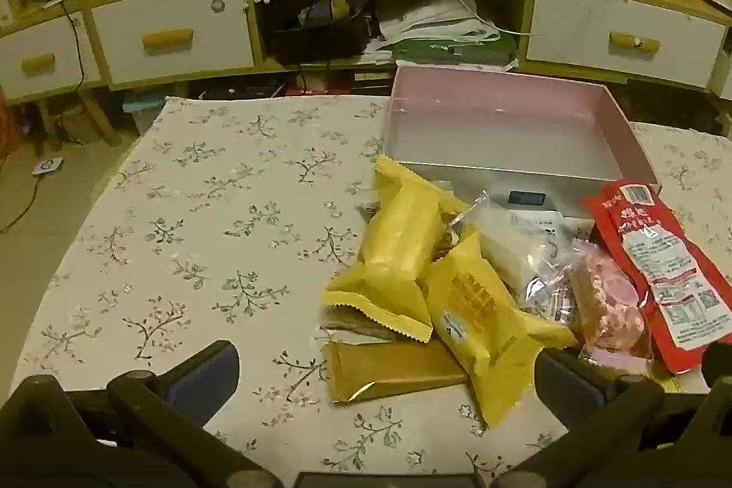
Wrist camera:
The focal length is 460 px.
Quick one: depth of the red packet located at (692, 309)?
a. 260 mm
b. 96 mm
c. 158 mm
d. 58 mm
a. 260 mm
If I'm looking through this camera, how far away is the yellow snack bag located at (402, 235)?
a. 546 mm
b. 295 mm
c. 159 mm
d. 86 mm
b. 295 mm
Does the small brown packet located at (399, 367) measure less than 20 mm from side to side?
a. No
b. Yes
a. No
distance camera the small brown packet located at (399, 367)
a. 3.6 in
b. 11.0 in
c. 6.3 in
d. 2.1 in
b. 11.0 in
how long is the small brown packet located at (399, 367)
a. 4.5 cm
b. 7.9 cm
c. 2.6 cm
b. 7.9 cm
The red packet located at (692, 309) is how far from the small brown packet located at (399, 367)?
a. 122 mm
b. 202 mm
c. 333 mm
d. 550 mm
b. 202 mm
